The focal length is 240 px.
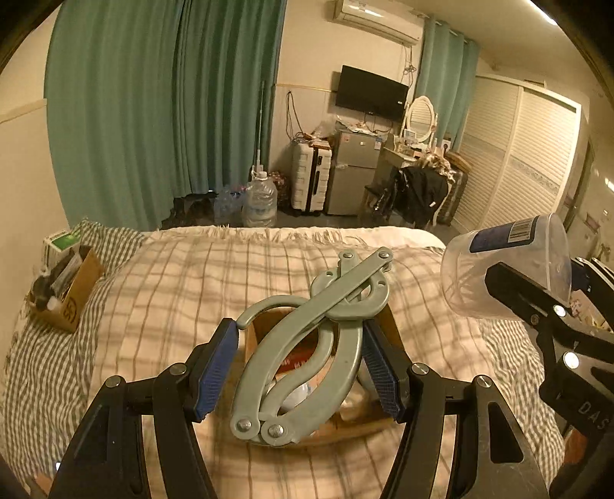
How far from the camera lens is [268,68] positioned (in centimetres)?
156.2

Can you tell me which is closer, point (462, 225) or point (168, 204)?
point (168, 204)

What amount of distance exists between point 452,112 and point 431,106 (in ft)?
1.33

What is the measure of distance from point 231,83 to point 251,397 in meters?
2.30

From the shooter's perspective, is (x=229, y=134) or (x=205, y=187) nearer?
(x=229, y=134)

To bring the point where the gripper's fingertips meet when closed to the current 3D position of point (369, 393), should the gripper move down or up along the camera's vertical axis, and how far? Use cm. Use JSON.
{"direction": "down", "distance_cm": 16.7}

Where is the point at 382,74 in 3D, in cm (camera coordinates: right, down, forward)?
(81.7, -183.0, 164.0)

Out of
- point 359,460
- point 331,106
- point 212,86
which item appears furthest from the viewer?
point 331,106

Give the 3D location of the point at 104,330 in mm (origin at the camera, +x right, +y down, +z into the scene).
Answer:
(-337, 119, 295)

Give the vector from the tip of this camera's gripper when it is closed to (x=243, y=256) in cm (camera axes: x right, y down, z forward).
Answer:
(-12.4, -4.9, 40.3)

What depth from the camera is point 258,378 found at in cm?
8.6

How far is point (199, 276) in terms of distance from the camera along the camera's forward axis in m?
0.46

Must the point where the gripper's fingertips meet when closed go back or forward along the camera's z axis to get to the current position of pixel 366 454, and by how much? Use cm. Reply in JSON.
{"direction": "forward", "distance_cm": 12.1}

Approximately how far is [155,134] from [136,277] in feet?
5.18

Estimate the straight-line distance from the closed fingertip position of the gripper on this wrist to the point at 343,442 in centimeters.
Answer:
29.3

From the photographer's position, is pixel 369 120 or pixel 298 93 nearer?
pixel 298 93

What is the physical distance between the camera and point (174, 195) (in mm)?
2022

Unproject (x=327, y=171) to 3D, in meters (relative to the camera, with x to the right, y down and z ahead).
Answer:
(0.244, -0.752, 1.849)

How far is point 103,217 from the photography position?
0.85 metres

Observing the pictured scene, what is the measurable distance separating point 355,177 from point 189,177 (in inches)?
62.79

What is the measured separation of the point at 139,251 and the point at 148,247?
26 millimetres

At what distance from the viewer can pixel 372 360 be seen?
9.5cm

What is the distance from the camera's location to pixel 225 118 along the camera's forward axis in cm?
181.7

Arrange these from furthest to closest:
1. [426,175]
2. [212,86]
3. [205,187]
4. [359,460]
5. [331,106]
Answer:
1. [205,187]
2. [331,106]
3. [212,86]
4. [426,175]
5. [359,460]

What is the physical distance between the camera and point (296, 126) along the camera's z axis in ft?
6.39

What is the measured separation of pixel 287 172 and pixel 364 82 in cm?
120.6

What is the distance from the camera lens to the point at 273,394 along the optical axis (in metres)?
0.08
